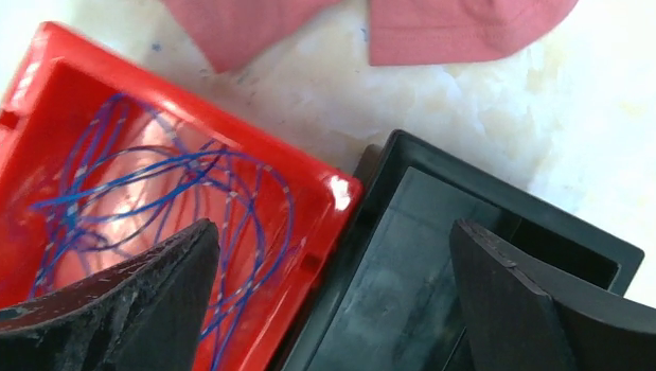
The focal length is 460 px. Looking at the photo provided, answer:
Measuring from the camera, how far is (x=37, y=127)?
0.160 m

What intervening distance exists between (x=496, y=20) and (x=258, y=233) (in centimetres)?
16.5

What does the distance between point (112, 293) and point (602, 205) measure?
10.61 inches

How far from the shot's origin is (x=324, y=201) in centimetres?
16.9

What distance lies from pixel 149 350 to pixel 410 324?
0.191 m

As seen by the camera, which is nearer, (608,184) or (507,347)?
(507,347)

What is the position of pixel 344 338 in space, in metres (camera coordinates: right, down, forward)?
(0.010, 0.086, 0.260)

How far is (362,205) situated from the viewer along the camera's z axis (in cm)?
16.6

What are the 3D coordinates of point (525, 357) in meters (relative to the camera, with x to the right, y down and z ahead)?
(0.040, 0.034, 0.091)

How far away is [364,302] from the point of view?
0.847 ft

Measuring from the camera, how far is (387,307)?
0.260m

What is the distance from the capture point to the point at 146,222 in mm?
235

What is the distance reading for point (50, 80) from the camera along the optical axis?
151 millimetres

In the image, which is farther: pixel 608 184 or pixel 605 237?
pixel 608 184

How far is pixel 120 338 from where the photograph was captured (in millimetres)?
86

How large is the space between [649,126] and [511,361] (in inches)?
9.09

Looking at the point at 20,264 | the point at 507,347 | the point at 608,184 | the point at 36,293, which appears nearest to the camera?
the point at 507,347

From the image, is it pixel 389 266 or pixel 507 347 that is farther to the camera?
pixel 389 266

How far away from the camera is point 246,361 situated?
0.175m

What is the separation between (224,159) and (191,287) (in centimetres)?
11.7

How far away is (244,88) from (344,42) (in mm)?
56

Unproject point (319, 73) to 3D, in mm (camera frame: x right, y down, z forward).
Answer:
(-4, -58, 235)

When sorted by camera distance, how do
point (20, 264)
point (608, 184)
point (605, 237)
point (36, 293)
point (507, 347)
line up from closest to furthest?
point (507, 347), point (605, 237), point (20, 264), point (36, 293), point (608, 184)
